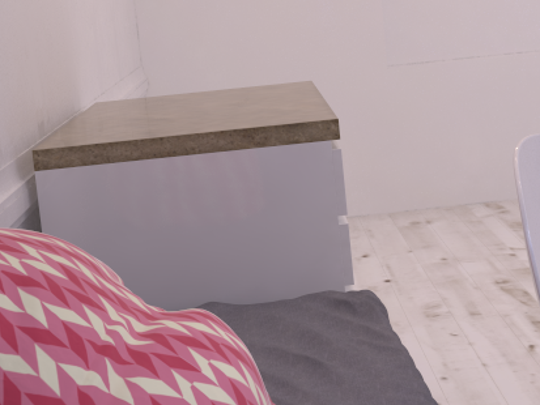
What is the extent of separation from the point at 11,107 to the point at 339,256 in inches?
30.6

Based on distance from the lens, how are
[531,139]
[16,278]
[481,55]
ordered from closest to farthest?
[16,278] → [531,139] → [481,55]

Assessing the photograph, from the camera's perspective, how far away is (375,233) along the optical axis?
5.20 m

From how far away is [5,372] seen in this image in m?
1.23

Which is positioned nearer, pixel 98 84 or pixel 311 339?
pixel 311 339

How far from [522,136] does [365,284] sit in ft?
5.17

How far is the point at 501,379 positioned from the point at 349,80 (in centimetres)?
249

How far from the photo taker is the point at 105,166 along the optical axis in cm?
249

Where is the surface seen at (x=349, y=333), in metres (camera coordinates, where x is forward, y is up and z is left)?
(2.19, -0.24, -0.15)

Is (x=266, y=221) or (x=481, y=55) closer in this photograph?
(x=266, y=221)

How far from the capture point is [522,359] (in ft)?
11.1

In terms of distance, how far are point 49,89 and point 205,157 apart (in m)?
0.68

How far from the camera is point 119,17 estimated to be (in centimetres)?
473

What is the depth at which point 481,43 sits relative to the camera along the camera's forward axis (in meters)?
5.58

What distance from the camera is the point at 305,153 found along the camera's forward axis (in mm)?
2495

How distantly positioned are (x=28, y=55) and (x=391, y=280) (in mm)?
2033

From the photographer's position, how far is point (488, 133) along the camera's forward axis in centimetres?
553

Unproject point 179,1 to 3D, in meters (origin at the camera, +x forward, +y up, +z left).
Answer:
(5.38, 0.94, 0.42)

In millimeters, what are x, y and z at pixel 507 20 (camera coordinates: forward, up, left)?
(5565, 888, -1162)

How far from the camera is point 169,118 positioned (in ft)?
9.32

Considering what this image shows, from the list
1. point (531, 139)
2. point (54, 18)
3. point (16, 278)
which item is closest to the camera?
point (16, 278)

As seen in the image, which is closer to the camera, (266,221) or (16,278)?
(16,278)

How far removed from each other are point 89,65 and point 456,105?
229cm
